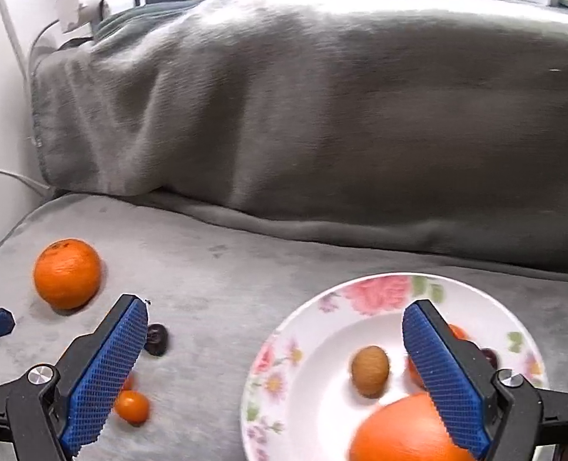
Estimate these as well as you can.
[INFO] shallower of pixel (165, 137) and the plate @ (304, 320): the plate @ (304, 320)
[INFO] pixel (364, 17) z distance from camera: 7.7 inches
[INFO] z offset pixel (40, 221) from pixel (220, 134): 4.6 inches
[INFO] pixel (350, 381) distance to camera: 8.7 inches
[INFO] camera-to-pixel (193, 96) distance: 10.9 inches
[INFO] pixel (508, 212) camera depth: 9.5 inches
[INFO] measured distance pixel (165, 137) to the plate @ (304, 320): 8.1 inches
